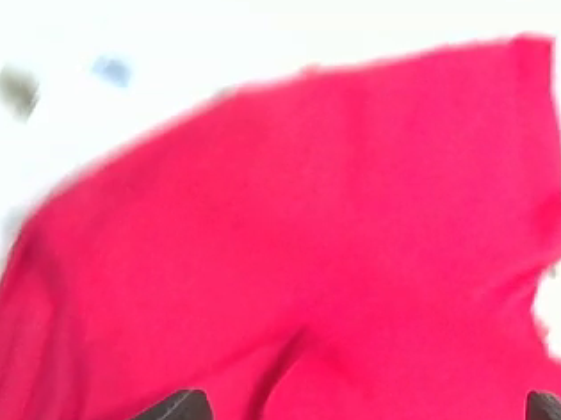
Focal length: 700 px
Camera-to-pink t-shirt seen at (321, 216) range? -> Somewhere near 0.349 m.
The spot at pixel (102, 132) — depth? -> It's 0.319 m away.
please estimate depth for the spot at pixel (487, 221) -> Maybe 0.384 m.
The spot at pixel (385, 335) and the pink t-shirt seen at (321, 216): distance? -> That's roughly 0.071 m.
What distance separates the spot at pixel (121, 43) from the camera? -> 0.326 m or so.
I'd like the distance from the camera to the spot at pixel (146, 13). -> Depth: 0.331 m.
